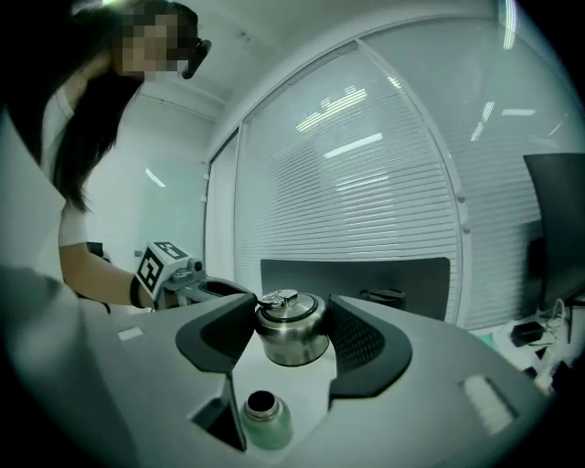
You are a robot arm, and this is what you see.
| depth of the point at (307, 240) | 61.6 cm. |
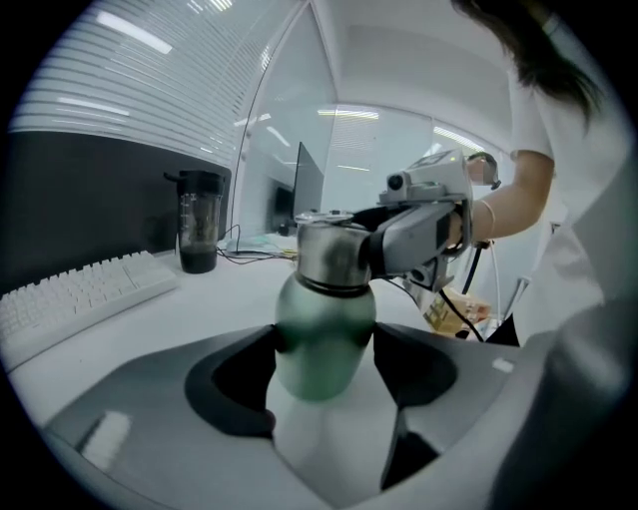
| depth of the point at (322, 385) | 7.6 cm. |
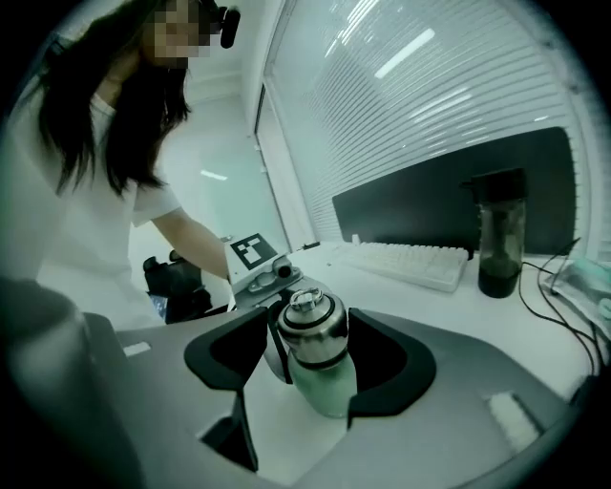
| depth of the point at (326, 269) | 50.4 cm. |
